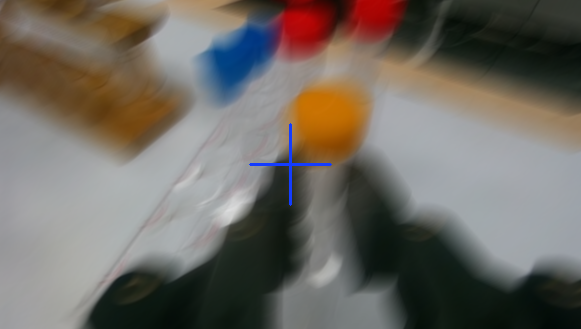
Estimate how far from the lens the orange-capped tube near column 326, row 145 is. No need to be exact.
Looks like 7 centimetres.
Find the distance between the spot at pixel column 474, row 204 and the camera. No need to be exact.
Its depth is about 21 centimetres.
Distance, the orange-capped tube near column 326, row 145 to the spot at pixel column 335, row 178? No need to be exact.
roughly 2 centimetres
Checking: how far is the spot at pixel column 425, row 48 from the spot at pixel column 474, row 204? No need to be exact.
150 centimetres or so.
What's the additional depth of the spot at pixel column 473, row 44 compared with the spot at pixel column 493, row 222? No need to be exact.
About 140 centimetres further away.
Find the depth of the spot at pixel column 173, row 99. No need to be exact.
Close to 26 centimetres.
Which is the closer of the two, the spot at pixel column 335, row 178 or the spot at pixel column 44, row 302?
Should be the spot at pixel column 335, row 178.
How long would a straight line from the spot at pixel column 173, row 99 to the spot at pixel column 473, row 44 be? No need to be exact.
Close to 183 centimetres.
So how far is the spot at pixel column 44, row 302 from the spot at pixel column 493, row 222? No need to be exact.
28 centimetres
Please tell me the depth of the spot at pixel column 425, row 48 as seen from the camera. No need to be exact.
It's roughly 147 centimetres from the lens.
